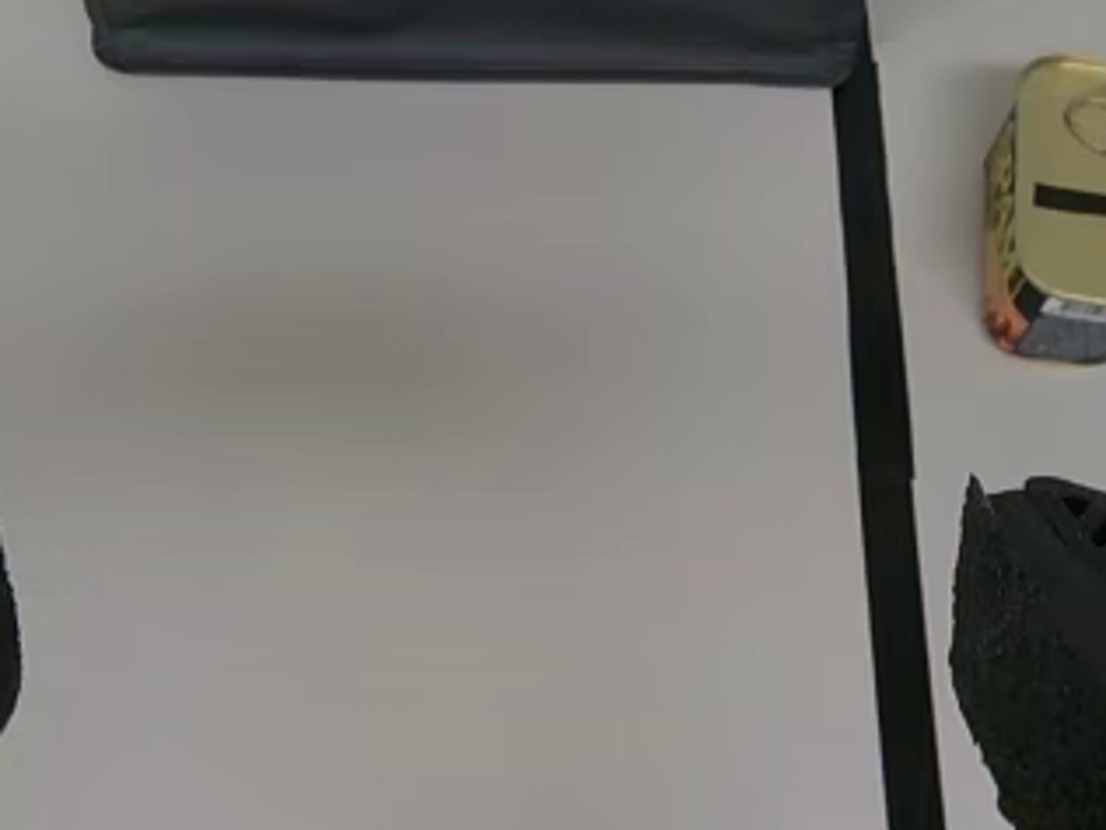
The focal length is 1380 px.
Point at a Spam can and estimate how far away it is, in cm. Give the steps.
Location: (1083, 169)
Edges: (1083, 61), (1083, 362)
Size in the image = 362 − 61 = 301 px
Physical size ≈ 10.9 cm
Depth = focal length × physical size ÷ size in the image = 1380 × 10.9 ÷ 301 = 50.0 cm
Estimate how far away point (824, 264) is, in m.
0.505
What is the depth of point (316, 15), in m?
0.516
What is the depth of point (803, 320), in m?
0.495
